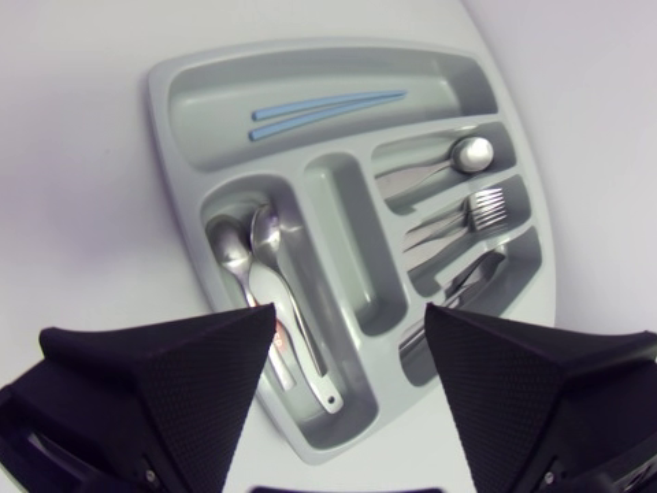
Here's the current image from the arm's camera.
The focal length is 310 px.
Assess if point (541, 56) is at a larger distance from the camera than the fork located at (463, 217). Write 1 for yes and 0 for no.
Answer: 1
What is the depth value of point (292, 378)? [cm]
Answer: 21 centimeters
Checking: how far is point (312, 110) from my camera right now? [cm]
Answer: 23 centimeters
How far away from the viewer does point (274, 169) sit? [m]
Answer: 0.18 meters
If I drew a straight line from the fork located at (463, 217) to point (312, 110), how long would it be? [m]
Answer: 0.20 meters
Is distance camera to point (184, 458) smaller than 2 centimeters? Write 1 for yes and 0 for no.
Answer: 0
